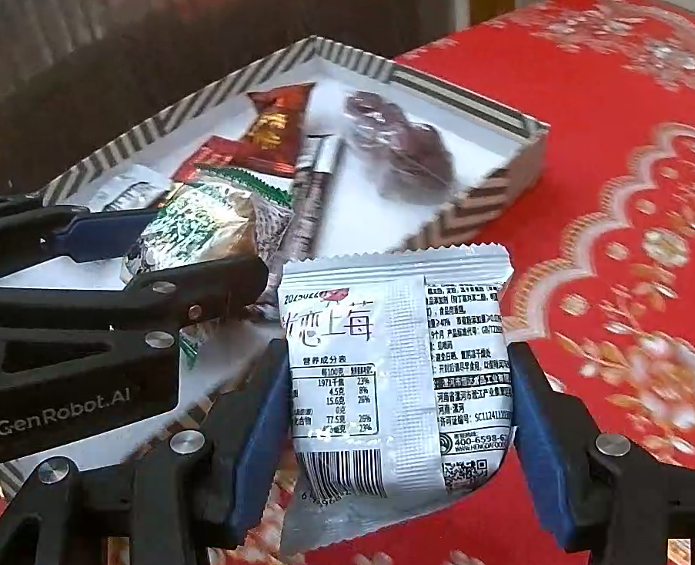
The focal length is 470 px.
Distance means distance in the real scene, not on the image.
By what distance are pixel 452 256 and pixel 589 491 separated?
2.71 inches

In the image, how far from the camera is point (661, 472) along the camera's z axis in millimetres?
64

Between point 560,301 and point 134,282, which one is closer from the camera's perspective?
point 134,282

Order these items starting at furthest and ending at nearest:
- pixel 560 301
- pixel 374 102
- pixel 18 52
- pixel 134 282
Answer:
pixel 18 52 > pixel 374 102 > pixel 560 301 > pixel 134 282

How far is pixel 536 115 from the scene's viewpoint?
30.6 cm

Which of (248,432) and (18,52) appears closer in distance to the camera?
(248,432)

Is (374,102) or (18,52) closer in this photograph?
(374,102)

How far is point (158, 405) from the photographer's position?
0.105 metres

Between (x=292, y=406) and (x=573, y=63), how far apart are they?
38.8 cm

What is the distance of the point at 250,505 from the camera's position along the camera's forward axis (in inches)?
3.04

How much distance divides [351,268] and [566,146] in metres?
0.228

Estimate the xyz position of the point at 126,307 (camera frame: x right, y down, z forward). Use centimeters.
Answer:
(-5.8, 0.7, 11.4)

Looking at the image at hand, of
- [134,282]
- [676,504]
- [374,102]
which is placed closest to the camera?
[676,504]

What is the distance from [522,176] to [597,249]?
0.188ft

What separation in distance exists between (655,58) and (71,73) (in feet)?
1.911

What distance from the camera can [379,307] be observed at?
0.116 meters

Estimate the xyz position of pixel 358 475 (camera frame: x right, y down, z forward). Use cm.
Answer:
(0.2, 4.4, 10.1)

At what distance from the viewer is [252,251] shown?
0.169 m

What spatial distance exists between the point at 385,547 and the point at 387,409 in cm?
8.8

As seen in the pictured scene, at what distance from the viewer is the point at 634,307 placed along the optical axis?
0.648 feet

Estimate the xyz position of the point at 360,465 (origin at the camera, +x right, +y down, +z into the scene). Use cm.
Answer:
(0.2, 4.1, 10.1)

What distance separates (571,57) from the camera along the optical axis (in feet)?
1.172

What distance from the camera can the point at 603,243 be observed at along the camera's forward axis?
0.225 m
